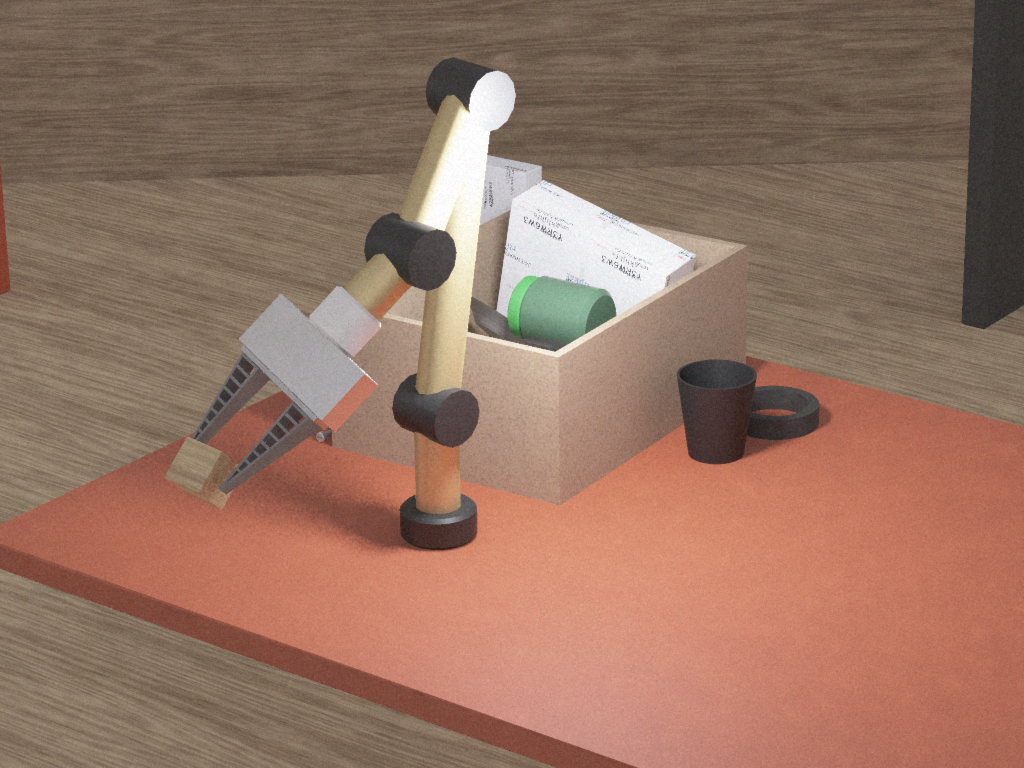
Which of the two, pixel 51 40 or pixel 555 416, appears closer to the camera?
pixel 555 416

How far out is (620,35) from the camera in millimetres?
6323

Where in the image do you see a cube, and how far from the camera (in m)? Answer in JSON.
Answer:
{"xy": [201, 472], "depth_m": 3.033}

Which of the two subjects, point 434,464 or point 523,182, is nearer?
point 434,464

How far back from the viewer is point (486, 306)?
3517 millimetres

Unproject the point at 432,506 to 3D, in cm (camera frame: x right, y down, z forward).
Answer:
(-8.2, 12.6, 326.5)

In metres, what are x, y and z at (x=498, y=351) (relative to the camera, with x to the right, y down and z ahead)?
(-0.014, -0.034, 3.343)

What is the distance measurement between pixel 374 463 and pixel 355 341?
45.3 centimetres

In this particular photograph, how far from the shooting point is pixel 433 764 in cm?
416.1

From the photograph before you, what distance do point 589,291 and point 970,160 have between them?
219.5cm

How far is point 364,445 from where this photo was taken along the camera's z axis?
349.2cm

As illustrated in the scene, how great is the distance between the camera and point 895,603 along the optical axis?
3.138 metres

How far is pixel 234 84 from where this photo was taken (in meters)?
6.336

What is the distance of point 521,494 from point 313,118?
3.076 m

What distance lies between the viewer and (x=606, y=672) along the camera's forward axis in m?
3.012

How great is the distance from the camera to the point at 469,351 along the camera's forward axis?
3365 millimetres

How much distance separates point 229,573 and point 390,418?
0.321m
